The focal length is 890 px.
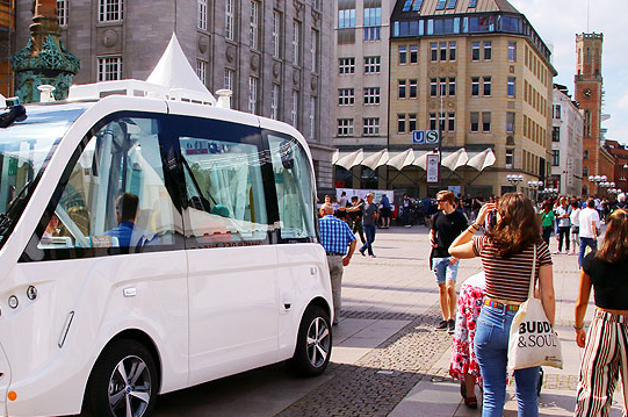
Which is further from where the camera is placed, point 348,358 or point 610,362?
point 348,358

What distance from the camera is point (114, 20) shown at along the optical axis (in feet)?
129

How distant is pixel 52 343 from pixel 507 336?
10.3 ft

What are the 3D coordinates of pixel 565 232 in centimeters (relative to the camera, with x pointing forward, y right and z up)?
(3393, 924, -93)

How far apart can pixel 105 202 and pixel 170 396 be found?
2463 mm

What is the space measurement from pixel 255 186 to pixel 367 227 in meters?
22.0

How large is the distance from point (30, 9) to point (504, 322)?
38880mm

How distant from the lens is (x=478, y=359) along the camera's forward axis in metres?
5.95

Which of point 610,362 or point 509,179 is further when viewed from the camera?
point 509,179

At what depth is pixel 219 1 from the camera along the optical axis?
141 feet

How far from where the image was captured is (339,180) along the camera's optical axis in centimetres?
7833

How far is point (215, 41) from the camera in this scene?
42.4 metres

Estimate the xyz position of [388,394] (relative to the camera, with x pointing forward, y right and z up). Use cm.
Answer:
(852, 70, -178)

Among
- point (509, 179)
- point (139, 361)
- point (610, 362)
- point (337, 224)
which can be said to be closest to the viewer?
point (610, 362)

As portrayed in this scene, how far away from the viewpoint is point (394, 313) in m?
14.7

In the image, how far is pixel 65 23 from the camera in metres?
40.1

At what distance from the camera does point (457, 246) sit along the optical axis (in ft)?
20.9

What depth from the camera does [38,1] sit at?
35.8ft

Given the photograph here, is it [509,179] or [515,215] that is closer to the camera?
[515,215]

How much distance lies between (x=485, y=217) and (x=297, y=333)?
3227 mm

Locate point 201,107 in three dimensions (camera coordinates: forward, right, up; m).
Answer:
(7.98, -1.02, 0.91)

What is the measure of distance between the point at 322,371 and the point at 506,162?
2883 inches

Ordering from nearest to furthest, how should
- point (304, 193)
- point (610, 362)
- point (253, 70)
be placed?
1. point (610, 362)
2. point (304, 193)
3. point (253, 70)
